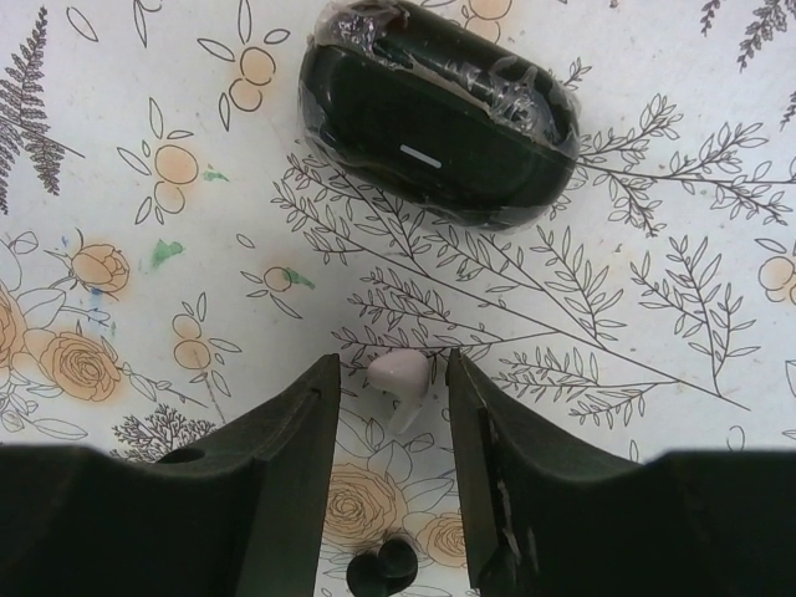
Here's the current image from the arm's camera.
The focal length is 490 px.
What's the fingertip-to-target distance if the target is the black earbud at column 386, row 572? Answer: 85 millimeters
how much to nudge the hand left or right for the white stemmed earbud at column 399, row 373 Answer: 2 millimeters right
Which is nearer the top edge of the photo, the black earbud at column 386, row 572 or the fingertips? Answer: the fingertips
